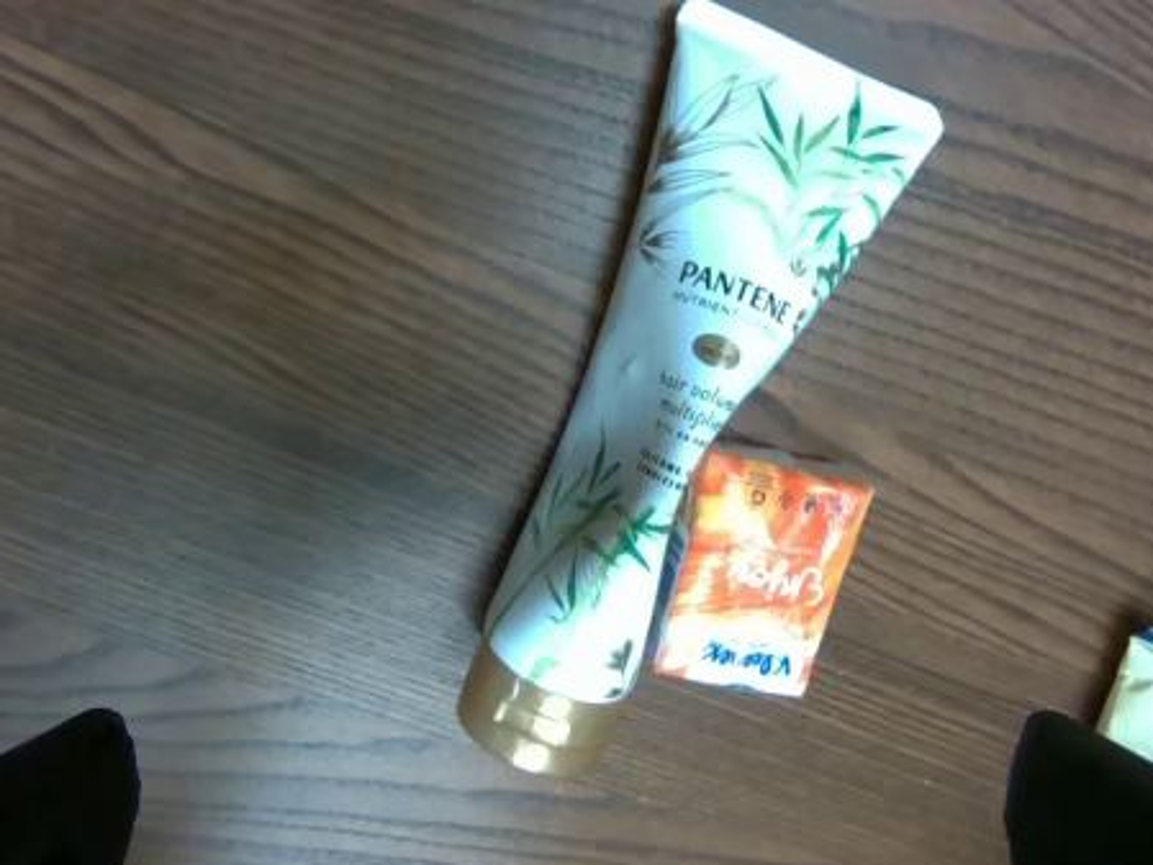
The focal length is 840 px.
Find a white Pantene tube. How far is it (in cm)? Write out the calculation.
Position in the image: (792, 145)
Edge pixels: (492, 750), (817, 55)
Size in the image = √((817 − 492)² + (750 − 55)²) = 767 px
Physical size ≈ 20.9 cm
Distance = focal length × physical size / size in the image = 840 × 20.9 / 767 = 22.9 cm
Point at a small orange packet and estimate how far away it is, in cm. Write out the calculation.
Position in the image: (774, 512)
Edge pixels: (721, 684), (790, 459)
Size in the image = √((790 − 721)² + (684 − 459)²) = 235 px
Physical size ≈ 7.4 cm
Distance = focal length × physical size / size in the image = 840 × 7.4 / 235 = 26.5 cm
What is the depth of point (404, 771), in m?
0.30
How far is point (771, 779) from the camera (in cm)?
31.4
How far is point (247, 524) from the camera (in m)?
0.26
